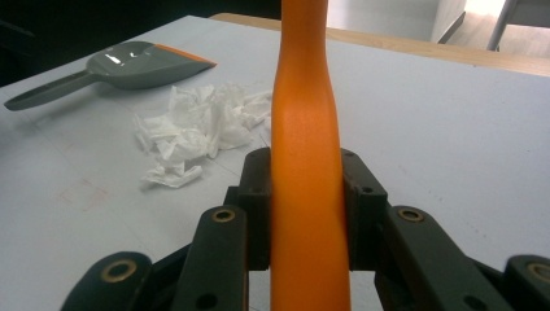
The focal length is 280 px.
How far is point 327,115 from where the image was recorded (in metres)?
0.091

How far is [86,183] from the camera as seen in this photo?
10.62 inches

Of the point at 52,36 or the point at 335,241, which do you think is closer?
the point at 335,241

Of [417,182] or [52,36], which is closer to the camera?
[417,182]

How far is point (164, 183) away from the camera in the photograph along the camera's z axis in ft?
0.824

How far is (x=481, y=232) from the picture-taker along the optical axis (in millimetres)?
188

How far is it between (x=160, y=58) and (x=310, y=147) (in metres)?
0.466

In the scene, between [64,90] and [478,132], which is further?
[64,90]

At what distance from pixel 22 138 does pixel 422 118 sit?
462 millimetres

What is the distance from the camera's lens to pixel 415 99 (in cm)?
31.1

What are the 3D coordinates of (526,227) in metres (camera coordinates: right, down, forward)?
(0.168, 0.049, 0.188)

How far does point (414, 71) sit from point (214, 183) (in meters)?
0.283

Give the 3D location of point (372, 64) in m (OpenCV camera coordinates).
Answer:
(0.134, -0.124, 0.382)

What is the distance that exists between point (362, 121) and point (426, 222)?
23.7 centimetres

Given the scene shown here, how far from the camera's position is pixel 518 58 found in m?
0.381

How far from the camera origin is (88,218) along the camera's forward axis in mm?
236

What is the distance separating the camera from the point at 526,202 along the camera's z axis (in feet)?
0.660
